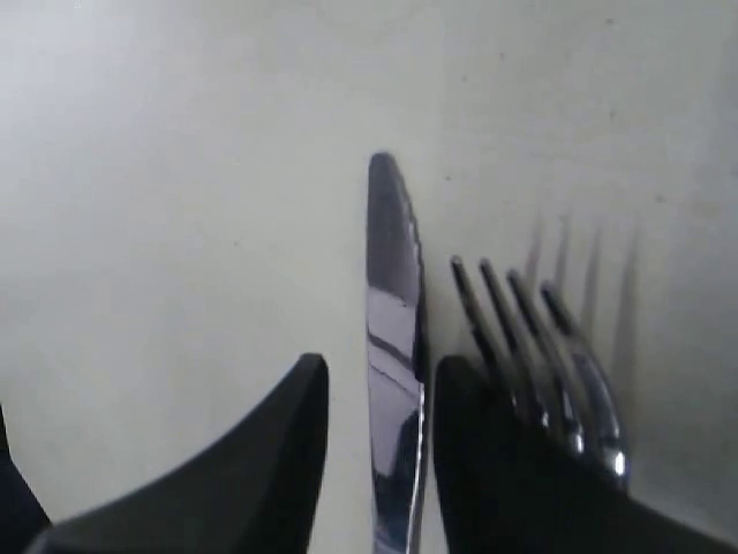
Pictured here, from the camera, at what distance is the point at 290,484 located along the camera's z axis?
0.074 metres

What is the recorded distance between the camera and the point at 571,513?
0.064 meters

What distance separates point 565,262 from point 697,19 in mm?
41

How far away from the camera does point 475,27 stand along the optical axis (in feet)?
0.335

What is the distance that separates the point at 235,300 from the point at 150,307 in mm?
66

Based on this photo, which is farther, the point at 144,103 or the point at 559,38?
the point at 144,103

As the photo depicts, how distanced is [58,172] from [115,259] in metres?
0.064

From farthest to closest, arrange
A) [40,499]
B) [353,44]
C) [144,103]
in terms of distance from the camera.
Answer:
1. [40,499]
2. [144,103]
3. [353,44]

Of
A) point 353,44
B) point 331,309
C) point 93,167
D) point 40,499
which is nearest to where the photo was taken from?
point 353,44

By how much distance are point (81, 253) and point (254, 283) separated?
14.4cm

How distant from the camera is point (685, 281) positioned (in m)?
0.086

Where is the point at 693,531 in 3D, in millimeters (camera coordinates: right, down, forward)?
(34, 29, 60)

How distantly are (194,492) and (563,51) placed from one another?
83 mm

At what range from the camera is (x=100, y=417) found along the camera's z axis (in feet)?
0.992

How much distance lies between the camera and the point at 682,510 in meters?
0.093

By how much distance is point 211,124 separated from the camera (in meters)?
0.170

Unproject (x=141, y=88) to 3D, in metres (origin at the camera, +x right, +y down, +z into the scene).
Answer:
(-0.078, -0.057, 0.196)

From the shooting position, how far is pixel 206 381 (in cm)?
20.6

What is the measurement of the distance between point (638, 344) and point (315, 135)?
0.085m

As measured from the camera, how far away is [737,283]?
8.1cm

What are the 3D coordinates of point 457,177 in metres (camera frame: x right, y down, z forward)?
(0.017, -0.015, 0.111)

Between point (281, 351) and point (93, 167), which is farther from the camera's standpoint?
point (93, 167)

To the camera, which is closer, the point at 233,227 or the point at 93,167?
the point at 233,227
